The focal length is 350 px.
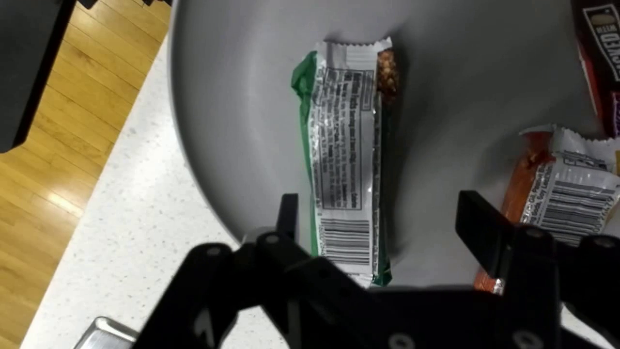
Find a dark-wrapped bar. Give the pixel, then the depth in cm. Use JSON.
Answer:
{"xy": [600, 63], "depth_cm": 14.7}

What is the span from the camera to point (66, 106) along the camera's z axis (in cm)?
117.1

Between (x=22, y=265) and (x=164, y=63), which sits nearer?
(x=164, y=63)

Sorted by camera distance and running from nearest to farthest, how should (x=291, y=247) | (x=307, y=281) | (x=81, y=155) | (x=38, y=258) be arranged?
(x=307, y=281) < (x=291, y=247) < (x=81, y=155) < (x=38, y=258)

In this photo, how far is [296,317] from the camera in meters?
0.10

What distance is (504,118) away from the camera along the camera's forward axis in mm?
172

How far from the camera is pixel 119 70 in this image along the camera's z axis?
109.2 centimetres

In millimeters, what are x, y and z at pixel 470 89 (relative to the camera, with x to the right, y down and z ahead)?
(74, -38, 167)

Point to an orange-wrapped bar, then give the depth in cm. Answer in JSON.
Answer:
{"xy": [566, 193], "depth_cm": 15.8}

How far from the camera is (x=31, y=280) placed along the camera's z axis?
5.251ft

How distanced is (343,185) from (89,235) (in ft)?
0.62

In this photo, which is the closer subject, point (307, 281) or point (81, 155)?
point (307, 281)

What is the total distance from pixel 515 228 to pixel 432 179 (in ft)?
0.22

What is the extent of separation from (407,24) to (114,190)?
0.646 feet

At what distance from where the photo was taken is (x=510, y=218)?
0.570 feet

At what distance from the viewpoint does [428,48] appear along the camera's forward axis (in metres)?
0.16

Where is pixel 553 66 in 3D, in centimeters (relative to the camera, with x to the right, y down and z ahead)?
(10.8, -4.7, 15.9)

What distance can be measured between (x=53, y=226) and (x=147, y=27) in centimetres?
95.3

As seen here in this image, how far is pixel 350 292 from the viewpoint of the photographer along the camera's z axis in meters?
0.08
